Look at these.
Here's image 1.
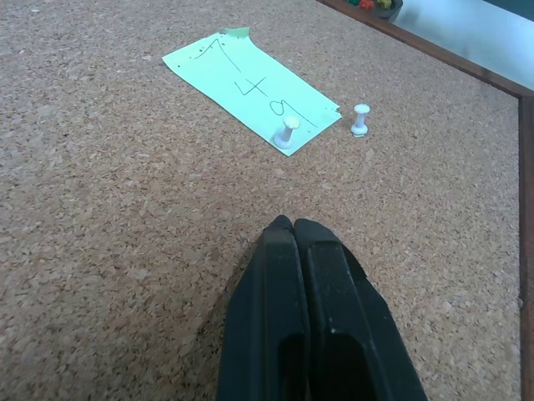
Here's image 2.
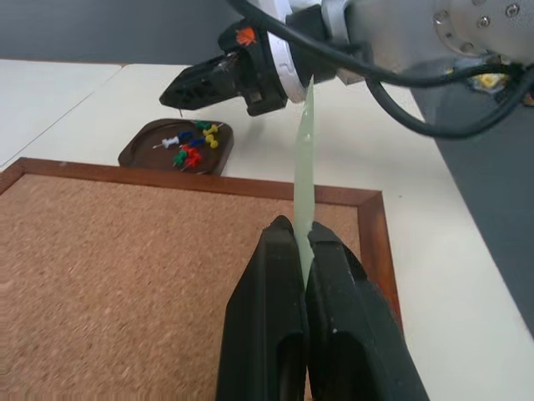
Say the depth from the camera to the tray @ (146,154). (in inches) Depth: 11 inches.
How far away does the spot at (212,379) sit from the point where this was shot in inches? The depth is 6 inches.
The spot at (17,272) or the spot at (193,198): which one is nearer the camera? The spot at (17,272), I think.
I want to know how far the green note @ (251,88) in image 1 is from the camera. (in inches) About 6 inches.
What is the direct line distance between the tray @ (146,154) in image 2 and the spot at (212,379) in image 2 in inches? About 8 inches, straight-line.
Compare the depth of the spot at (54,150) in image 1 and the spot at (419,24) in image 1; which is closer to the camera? Pretty sure it's the spot at (54,150) in image 1.
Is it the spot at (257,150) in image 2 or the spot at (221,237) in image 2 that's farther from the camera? The spot at (257,150) in image 2, I'd say.
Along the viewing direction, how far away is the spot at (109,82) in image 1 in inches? 5 inches from the camera.
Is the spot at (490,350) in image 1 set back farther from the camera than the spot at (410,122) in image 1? No.
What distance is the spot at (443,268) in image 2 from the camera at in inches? 8 inches.
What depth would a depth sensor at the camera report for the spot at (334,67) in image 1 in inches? The camera is 7 inches from the spot at (334,67) in image 1.
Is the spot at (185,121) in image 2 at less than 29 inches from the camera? Yes.
